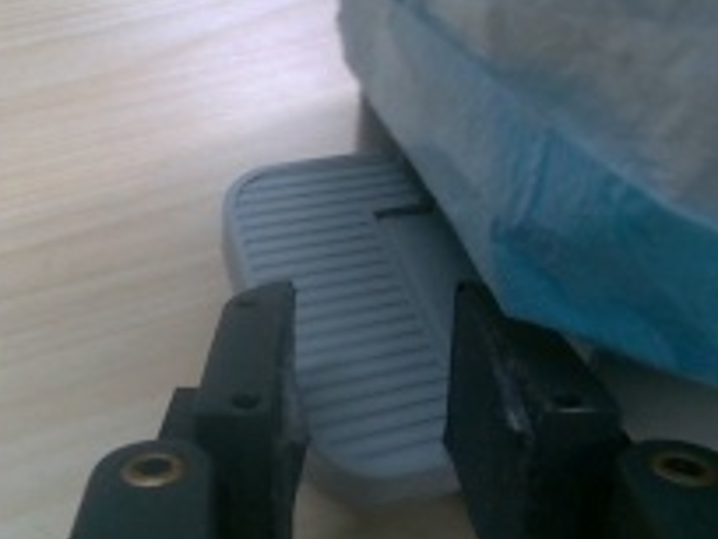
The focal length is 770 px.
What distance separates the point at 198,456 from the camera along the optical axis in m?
0.071

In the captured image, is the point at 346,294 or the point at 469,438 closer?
the point at 469,438

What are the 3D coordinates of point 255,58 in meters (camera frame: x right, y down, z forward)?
(-0.031, -0.062, 0.226)

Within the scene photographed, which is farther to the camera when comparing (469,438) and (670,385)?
(670,385)

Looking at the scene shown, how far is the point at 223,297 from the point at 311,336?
0.129 feet

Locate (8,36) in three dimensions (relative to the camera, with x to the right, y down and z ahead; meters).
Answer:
(-0.103, -0.068, 0.219)

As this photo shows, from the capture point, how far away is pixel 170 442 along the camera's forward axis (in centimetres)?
7.3

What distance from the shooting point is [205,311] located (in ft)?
0.535

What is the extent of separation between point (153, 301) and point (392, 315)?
56 millimetres

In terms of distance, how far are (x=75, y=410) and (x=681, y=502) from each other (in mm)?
113

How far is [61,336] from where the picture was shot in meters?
0.154

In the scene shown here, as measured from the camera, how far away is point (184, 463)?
70 mm

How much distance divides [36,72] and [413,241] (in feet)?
0.406

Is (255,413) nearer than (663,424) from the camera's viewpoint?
Yes

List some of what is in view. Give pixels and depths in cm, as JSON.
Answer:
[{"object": "grey ribbed foot pedal", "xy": [357, 329], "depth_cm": 13.6}]

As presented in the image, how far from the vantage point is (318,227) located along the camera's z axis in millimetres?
161

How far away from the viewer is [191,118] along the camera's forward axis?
0.670ft

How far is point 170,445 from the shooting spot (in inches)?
2.85
